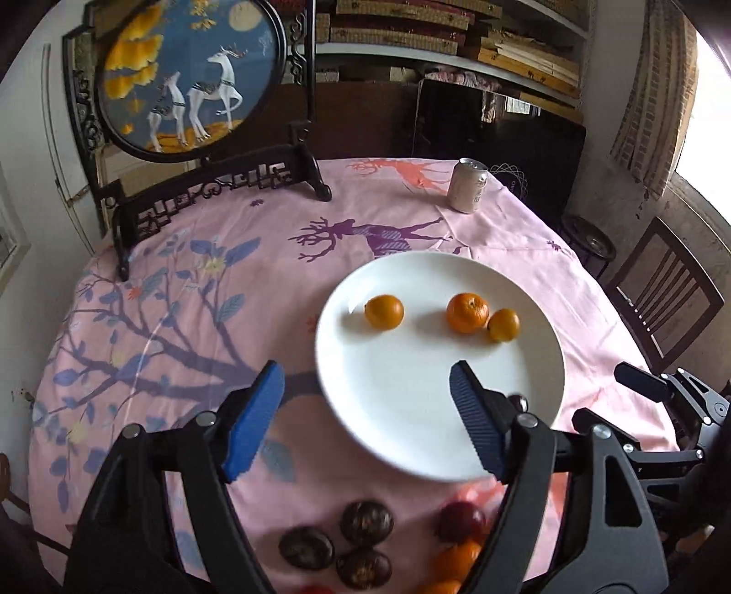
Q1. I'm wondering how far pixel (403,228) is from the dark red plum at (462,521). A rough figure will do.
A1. approximately 15 inches

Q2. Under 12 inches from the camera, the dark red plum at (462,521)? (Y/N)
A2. Y

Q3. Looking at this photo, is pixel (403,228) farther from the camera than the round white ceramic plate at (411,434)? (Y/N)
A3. Y

